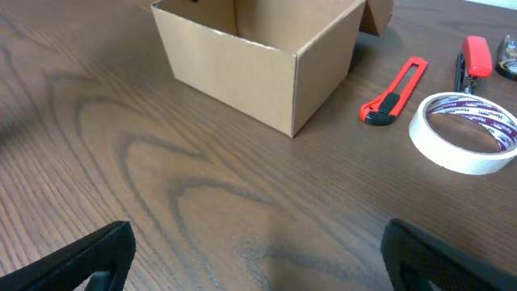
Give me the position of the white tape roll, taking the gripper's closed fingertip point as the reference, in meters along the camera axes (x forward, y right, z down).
(0.137, 0.189, -0.019)
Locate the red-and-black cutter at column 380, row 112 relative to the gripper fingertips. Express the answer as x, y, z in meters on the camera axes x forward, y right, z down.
(0.189, 0.135, -0.069)
